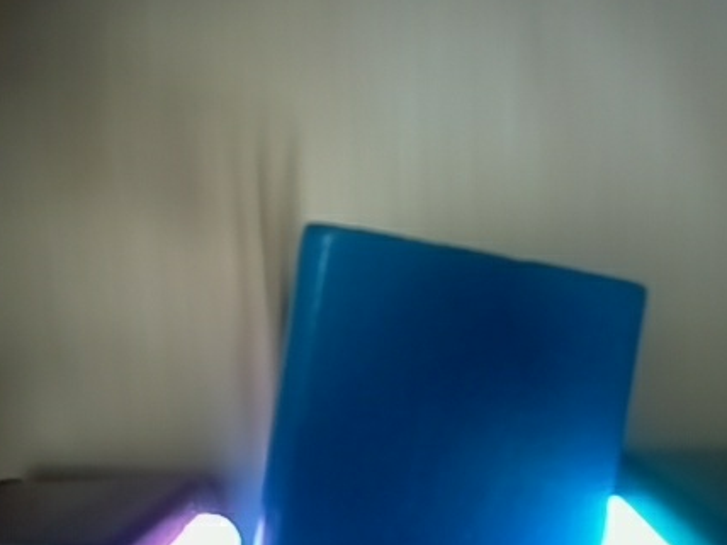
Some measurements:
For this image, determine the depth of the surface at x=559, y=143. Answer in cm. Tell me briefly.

I'd estimate 6.7 cm.

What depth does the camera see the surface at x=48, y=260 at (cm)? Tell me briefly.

Somewhere near 7.4 cm.

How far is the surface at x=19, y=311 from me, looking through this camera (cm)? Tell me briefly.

It's about 7.5 cm away.

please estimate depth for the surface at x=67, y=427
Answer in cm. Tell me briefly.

Somewhere near 7.4 cm.

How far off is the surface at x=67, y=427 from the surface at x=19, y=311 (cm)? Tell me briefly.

I get 1.7 cm.

